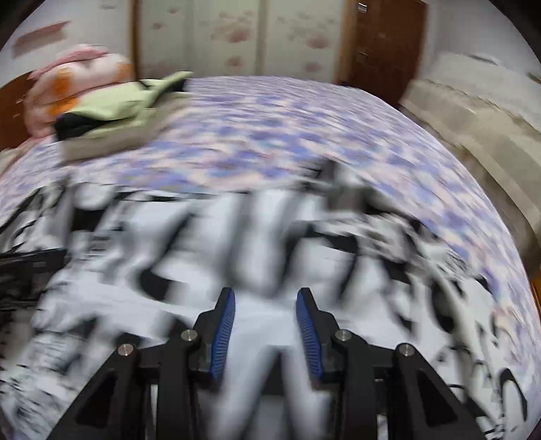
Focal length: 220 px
the point at (245, 78)-the point at (356, 68) closer to camera: point at (245, 78)
the point at (162, 67)-the point at (304, 147) closer to camera: point at (304, 147)
the point at (320, 371)-the point at (389, 108) closer to camera: point at (320, 371)
the point at (342, 155) range from camera (metres): 0.326
Euclidean the point at (342, 155)–the point at (389, 108) (metres): 0.676
the point at (245, 78) distance from the point at (320, 371) (metres): 1.409
